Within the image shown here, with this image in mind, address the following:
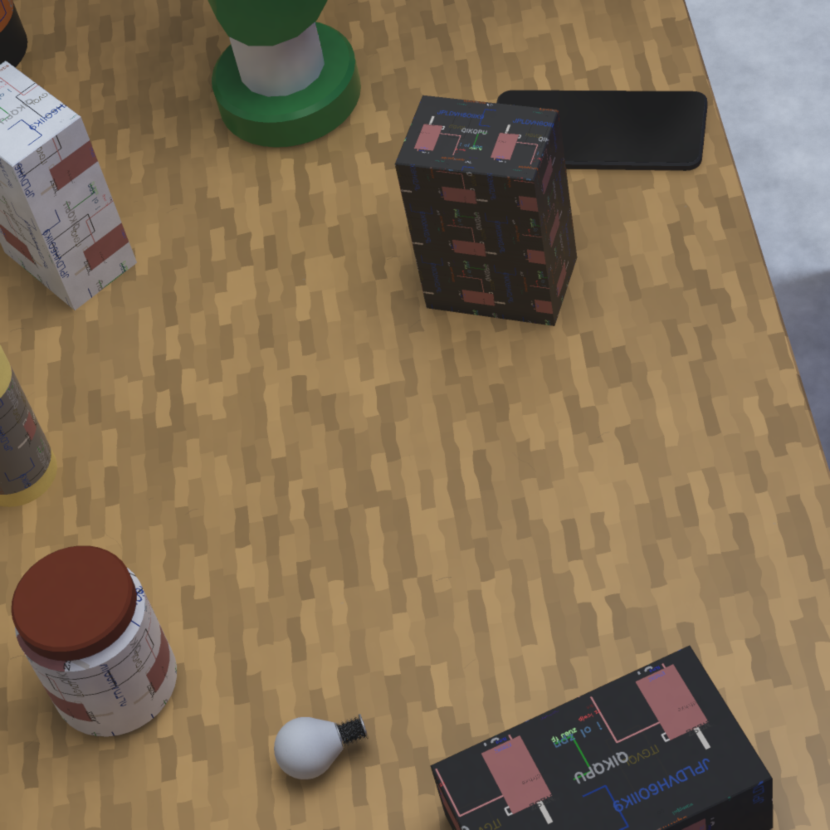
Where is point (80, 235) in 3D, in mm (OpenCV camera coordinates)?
(-242, -130, 1478)

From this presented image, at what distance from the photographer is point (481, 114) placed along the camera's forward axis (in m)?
1.366

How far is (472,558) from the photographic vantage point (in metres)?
1.336

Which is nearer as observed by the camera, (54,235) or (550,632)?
(550,632)

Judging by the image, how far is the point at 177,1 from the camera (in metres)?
1.712

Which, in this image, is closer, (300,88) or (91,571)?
(91,571)

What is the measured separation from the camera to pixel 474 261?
1.409m

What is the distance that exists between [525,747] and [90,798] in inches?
11.28

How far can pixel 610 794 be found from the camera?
1149 mm

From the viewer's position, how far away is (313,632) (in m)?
1.319

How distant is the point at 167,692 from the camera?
1.293 meters

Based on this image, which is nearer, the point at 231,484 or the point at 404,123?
the point at 231,484

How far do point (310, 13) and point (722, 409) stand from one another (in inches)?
16.79

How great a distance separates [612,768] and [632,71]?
2.078ft

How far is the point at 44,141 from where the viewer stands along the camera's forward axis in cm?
140.5

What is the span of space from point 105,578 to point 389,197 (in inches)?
17.17

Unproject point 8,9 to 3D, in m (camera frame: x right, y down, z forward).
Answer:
(-0.331, -0.330, 1.664)
